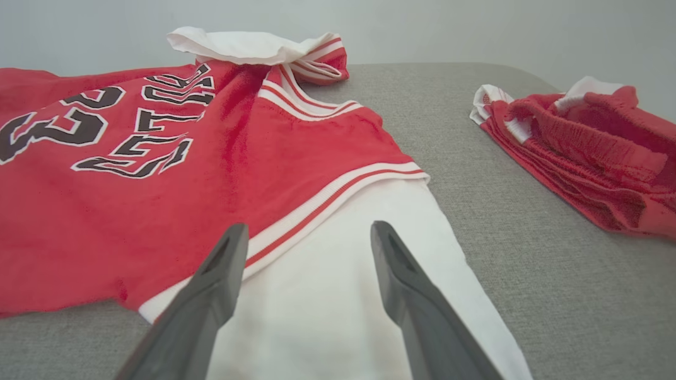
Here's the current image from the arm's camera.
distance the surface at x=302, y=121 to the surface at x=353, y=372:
17 centimeters
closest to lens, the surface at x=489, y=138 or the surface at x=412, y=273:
The surface at x=412, y=273
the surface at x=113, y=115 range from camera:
22 centimeters
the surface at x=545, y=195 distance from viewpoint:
20 centimeters
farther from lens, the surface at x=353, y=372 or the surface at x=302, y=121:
The surface at x=302, y=121
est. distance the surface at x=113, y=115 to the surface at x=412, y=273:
25 centimeters
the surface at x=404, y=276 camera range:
9 centimeters
